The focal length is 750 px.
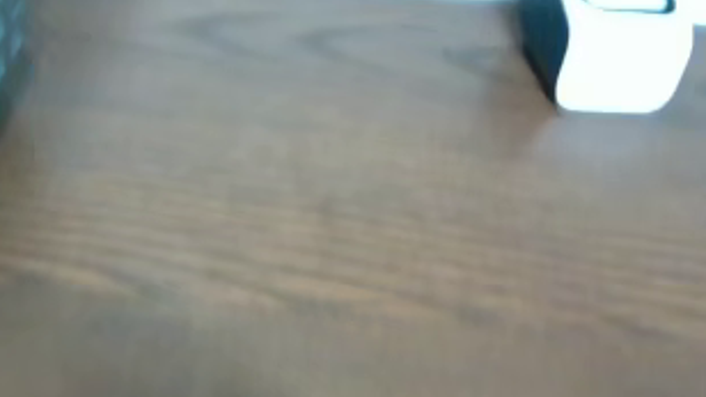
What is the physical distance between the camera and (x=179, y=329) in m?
0.342

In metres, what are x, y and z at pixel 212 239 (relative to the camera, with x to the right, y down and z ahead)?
(-0.075, 0.022, 0.388)

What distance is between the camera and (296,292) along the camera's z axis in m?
0.373

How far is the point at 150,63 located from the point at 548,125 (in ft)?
0.894

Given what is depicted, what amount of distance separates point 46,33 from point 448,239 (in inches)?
12.16

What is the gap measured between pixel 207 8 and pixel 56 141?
0.622 ft

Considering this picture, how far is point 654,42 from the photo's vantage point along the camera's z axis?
20.62 inches

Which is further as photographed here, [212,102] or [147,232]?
[212,102]

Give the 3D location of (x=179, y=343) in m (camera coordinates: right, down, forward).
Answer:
(-0.081, 0.067, 0.336)

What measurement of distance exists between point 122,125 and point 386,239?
175 millimetres

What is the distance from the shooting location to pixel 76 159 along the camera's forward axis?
0.416 m

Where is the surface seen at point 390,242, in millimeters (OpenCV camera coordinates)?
(19, 25, 413)

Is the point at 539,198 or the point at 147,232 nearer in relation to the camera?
the point at 147,232

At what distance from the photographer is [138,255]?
0.370 metres

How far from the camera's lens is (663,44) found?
52.6 cm

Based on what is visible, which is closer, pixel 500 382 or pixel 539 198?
pixel 500 382

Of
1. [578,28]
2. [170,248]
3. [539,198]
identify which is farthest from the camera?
[578,28]

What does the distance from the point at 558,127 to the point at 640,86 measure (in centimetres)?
6.6

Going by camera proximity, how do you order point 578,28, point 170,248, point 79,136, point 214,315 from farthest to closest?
1. point 578,28
2. point 79,136
3. point 170,248
4. point 214,315

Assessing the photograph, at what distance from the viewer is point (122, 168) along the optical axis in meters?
0.416

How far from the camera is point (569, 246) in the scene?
43.8 cm

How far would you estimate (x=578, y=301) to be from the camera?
0.406 meters

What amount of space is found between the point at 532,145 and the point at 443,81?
0.082m
